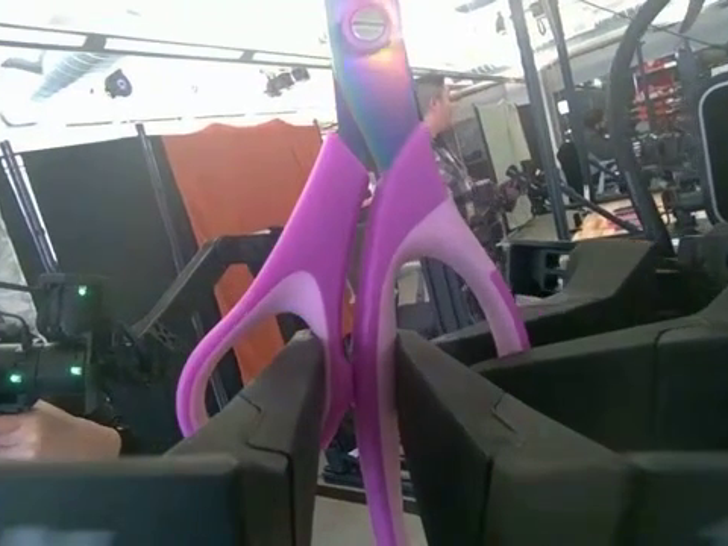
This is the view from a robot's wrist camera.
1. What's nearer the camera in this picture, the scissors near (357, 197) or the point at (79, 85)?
the scissors near (357, 197)
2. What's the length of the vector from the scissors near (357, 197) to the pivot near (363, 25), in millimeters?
37 millimeters
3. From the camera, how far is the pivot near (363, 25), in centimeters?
10.5 centimeters
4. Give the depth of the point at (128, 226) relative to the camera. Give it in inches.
80.0 inches
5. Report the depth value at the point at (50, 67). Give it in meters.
2.974 meters
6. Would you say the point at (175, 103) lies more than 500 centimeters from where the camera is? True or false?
false
